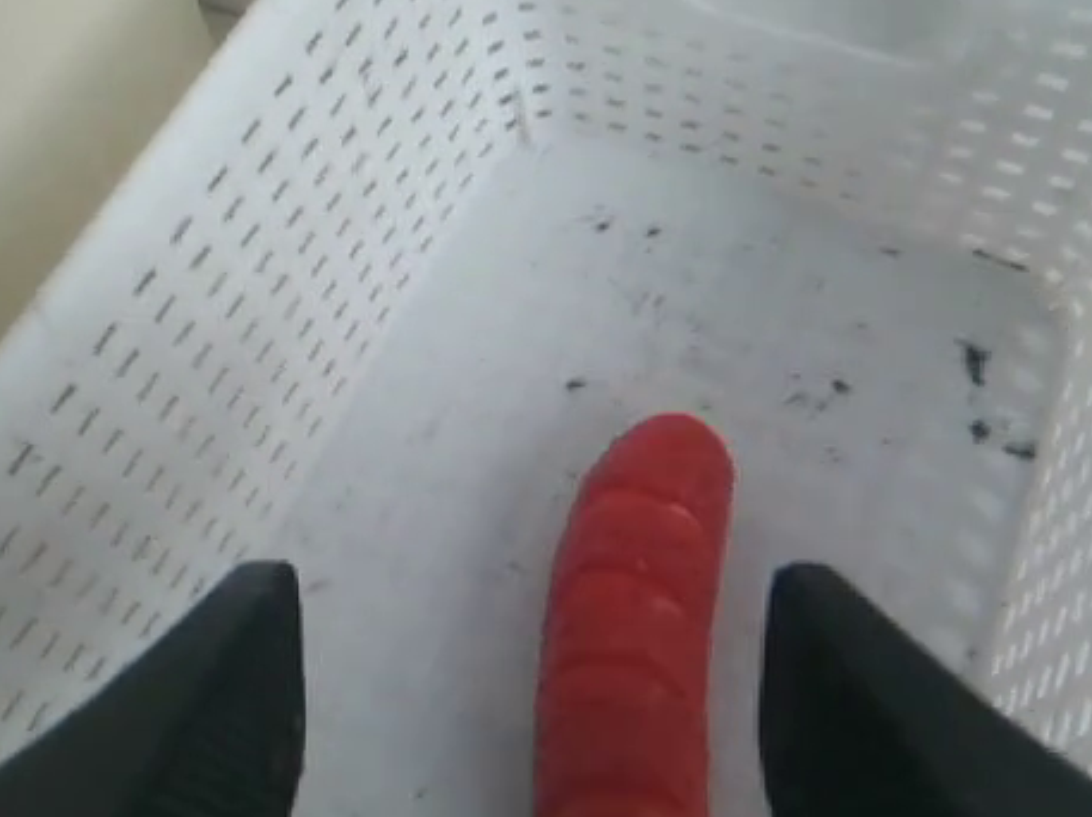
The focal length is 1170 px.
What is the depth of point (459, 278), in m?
0.252
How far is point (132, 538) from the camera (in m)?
0.186
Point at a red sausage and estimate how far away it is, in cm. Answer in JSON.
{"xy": [634, 631], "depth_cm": 18.7}
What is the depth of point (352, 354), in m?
0.235
